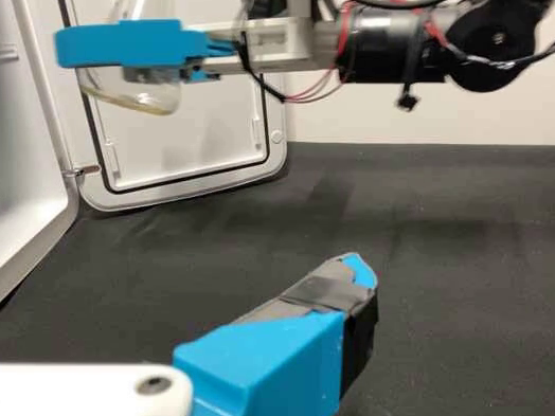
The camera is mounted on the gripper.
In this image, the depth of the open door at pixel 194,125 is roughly 59.3 cm.
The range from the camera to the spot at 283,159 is 65.4 cm.
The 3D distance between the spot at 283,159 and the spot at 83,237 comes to 27.4 cm.
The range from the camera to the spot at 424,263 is 42.1 cm.
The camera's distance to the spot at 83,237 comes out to 52.7 cm.
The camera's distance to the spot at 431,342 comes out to 32.3 cm.
